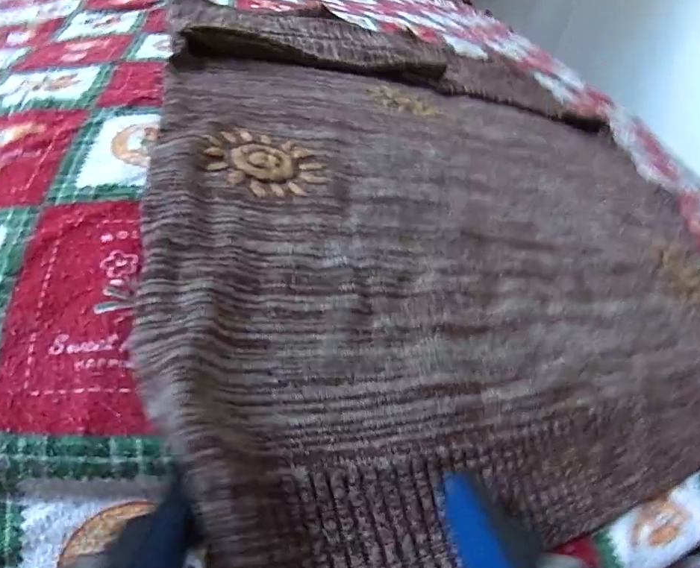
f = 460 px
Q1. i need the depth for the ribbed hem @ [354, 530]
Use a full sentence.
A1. From the look of it, the ribbed hem @ [354, 530] is 104 mm from the camera.

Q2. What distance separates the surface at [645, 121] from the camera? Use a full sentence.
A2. The depth of the surface at [645, 121] is 1632 mm.

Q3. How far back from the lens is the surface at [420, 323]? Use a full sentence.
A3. Seen from the camera, the surface at [420, 323] lies at a depth of 153 mm.

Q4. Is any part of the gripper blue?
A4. Yes, it is.

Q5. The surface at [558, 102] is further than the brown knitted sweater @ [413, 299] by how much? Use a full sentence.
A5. The depth offset of the surface at [558, 102] relative to the brown knitted sweater @ [413, 299] is 311 mm.

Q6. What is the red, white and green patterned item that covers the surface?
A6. A patterned cloth or blanket

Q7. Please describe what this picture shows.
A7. A brown knitted garment with yellowish sun-shaped decorations lies on a red, white and green patterned cloth, with the gripper's jaws visible at the bottom edge.

